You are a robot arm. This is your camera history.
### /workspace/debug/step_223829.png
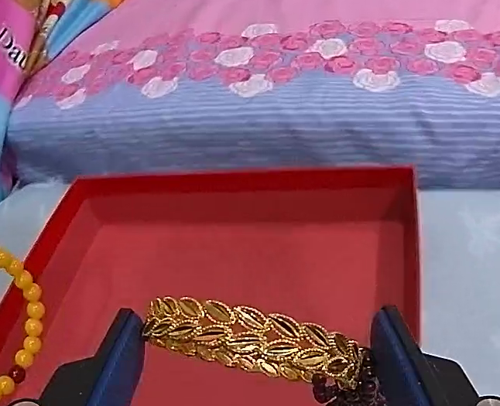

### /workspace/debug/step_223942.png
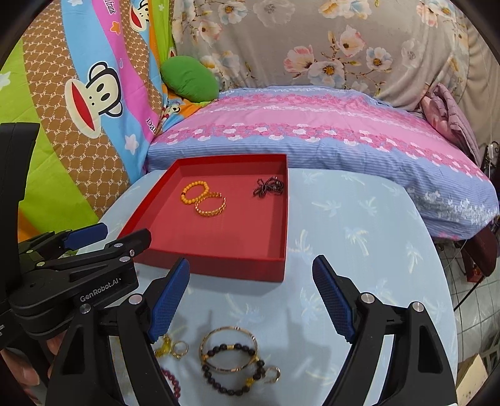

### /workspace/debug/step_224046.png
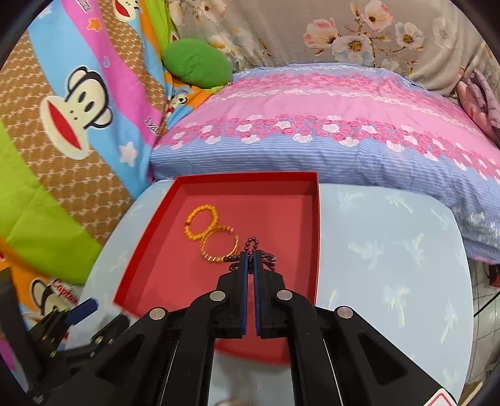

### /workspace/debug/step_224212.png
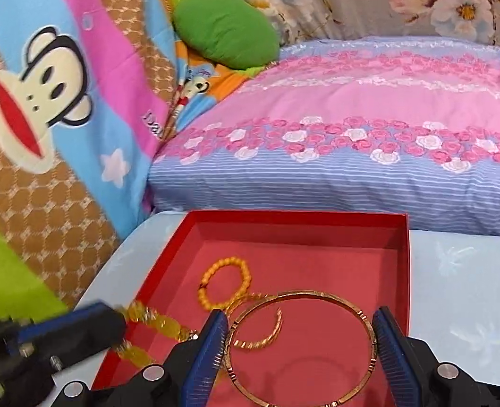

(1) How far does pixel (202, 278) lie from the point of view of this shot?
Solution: The camera is 12.1 inches from pixel (202, 278).
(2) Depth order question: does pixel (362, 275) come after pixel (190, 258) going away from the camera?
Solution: no
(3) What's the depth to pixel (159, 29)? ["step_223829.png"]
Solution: Estimated at 21.1 inches.
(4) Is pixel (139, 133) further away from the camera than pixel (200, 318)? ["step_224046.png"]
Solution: yes
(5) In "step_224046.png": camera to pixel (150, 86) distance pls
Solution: Roughly 18.4 inches from the viewpoint.
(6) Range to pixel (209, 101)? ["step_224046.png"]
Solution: The depth is 24.7 inches.
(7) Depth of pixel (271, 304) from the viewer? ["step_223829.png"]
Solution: It's 11.0 inches away.
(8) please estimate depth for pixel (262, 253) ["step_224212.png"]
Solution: 12.4 inches from the camera.
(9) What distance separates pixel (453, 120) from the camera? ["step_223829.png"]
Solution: That's 12.6 inches.
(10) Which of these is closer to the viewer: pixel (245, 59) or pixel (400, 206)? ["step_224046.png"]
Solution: Pixel (400, 206), it seems.
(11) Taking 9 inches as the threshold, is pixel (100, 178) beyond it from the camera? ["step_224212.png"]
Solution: yes
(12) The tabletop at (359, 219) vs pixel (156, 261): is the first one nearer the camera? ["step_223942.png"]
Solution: no
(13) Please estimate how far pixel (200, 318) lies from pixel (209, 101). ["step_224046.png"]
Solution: Close to 28.8 inches.
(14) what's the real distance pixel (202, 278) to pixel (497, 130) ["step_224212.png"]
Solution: Estimated: 18.5 inches.
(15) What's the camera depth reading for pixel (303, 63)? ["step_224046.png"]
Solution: Somewhere near 30.1 inches.
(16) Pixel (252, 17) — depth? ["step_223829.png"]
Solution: 19.8 inches or so.
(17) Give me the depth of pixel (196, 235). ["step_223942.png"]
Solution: Maybe 11.5 inches.
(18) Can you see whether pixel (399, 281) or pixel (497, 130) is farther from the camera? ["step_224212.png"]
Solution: Farther: pixel (497, 130)
